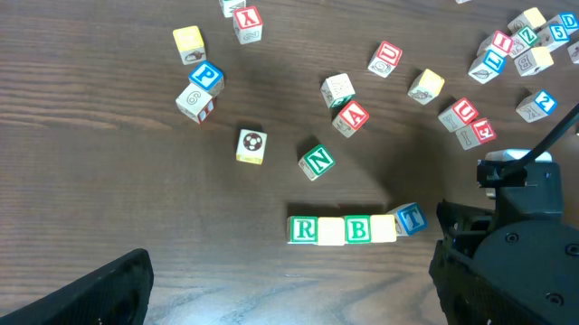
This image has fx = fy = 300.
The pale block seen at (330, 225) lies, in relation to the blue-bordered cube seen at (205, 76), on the right side of it in the image.
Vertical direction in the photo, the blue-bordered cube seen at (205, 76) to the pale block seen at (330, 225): down.
